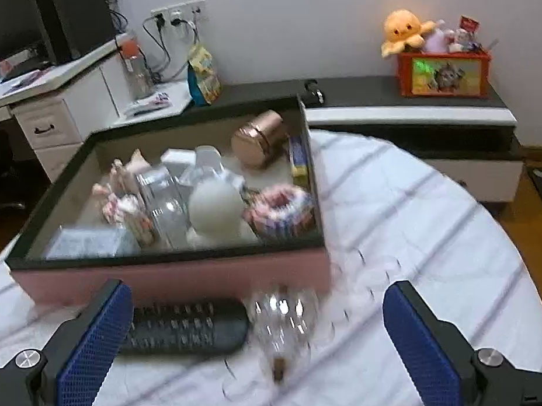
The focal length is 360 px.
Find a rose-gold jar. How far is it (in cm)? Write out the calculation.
Pixel: (254, 144)
Opposite edges: (237, 157), (284, 124)
Apparent size = √((284 - 237)² + (157 - 124)²) = 57 px
True size ≈ 6.4 cm
Distance = focal length · true size / apparent size = 360 · 6.4 / 57 = 40.4 cm
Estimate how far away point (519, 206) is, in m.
1.121
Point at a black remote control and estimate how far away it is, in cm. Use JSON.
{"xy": [209, 328], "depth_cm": 23.7}
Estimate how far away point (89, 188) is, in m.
0.423
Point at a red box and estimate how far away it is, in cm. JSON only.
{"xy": [455, 75], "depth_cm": 103.6}
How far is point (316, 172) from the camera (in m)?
0.372
